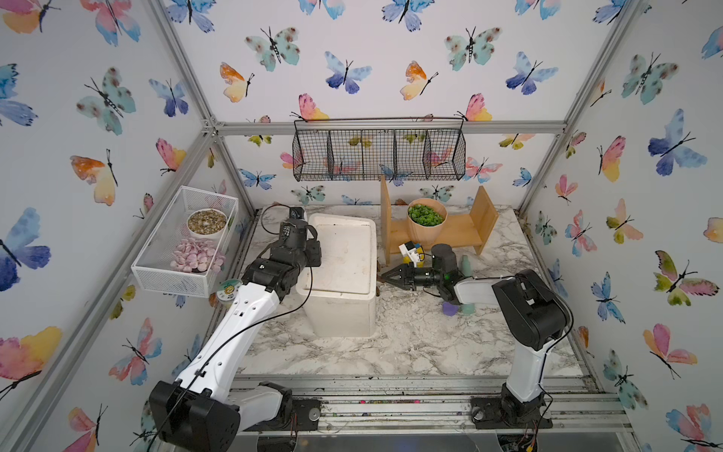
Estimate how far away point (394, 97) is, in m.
0.908
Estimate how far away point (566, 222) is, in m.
0.977
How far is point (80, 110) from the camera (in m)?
0.564
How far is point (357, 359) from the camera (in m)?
0.850
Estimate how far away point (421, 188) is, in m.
1.210
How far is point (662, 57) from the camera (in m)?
0.665
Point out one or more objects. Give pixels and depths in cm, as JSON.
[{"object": "pink petal pile", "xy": [190, 254], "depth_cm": 63.6}, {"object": "white bowl of nuts", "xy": [205, 223], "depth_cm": 73.6}]
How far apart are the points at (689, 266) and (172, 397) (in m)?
0.970
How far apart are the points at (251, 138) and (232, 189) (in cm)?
22.5
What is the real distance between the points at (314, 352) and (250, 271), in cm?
44.7
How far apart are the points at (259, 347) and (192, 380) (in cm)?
50.0
